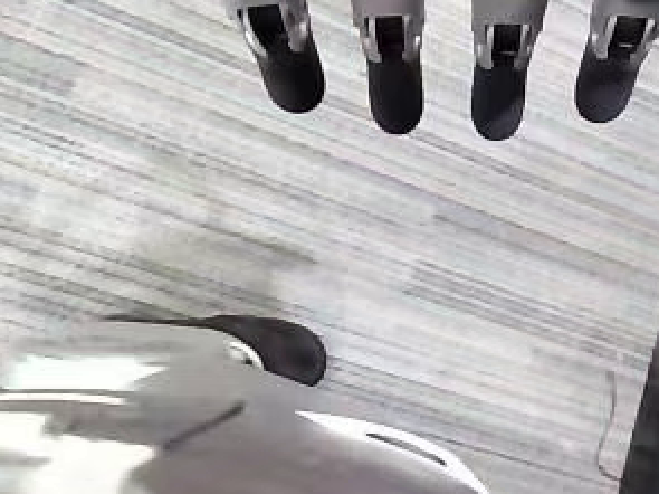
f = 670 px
How much further away from here is the spot at pixel <1, 253> than the spot at pixel <610, 41>? Write numbers in words.
Four hundred fifty-five millimetres.
How far away does the striped floor at pixel <10, 61> sit from the point where this was shot? Write numbers in words.
Six hundred seven millimetres.
How far apart are the striped floor at pixel <10, 61> and the spot at pixel <572, 475> in real space, point to point? Write numbers in words.
Five hundred ninety millimetres.
Quick check: how far is the spot at pixel <610, 41> from the spot at pixel <79, 10>? Write numbers in words.
Five hundred sixty-four millimetres.
Could you estimate how far the spot at pixel <392, 173> is from the camera? Write numbers in words.
Six hundred twenty millimetres.
How much distance separates the camera from the spot at pixel <79, 10>? Write numbers in words.
Six hundred seventeen millimetres.
Range to the spot at pixel <403, 195>? Write numbers in words.
Six hundred eighteen millimetres.
Distance of the spot at pixel <572, 475> from the lens? Write numbers in words.
Five hundred ninety-eight millimetres.
